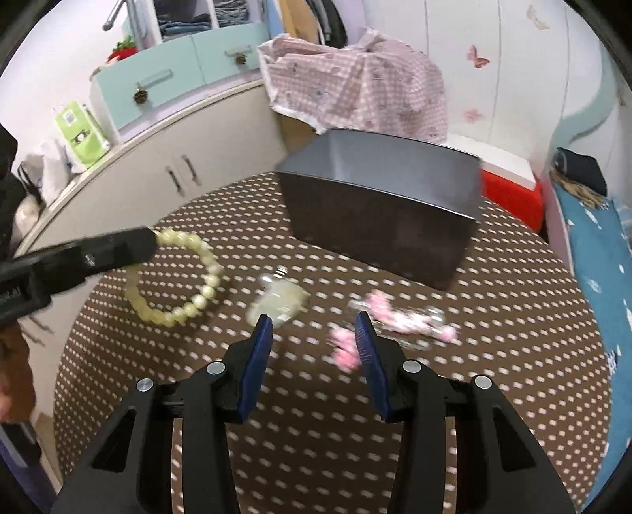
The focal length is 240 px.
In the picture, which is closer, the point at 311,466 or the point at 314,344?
the point at 311,466

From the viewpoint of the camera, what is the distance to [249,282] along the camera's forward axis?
0.193m

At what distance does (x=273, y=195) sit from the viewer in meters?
0.269

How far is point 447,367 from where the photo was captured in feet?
0.410

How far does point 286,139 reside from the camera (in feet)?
3.251

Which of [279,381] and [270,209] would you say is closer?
[279,381]

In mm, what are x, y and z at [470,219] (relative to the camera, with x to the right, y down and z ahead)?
(85, -24, 109)

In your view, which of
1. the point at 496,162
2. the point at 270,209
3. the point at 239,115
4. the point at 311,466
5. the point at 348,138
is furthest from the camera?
the point at 496,162

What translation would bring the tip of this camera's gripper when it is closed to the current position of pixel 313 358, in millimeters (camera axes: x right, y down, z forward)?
(0, 23, 16)

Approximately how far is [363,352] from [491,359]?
0.329 ft

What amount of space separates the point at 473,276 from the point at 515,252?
0.064 meters

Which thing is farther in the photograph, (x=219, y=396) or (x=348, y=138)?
(x=348, y=138)

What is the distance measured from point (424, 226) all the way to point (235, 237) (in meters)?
0.175

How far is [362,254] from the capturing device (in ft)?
0.597

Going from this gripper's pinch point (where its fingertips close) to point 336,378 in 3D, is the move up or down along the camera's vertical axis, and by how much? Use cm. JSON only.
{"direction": "down", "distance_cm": 3.2}

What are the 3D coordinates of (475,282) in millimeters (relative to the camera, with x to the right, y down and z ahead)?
(128, 15, 159)

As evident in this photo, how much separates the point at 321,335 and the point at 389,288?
0.060 meters

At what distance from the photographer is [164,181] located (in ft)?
2.173

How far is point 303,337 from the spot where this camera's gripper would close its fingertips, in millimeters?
30

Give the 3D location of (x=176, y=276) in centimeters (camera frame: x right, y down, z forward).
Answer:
(-13.0, 1.2, 21.1)

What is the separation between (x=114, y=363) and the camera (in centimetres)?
15.4

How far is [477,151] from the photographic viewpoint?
0.916 m

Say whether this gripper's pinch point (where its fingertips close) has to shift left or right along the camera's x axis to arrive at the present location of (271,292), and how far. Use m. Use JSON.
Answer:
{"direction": "left", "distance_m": 0.030}

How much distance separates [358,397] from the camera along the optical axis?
0.125m

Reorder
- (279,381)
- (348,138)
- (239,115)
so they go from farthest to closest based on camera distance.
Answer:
(239,115)
(348,138)
(279,381)

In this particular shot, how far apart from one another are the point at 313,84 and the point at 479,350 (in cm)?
87.7

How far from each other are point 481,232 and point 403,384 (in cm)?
18.9
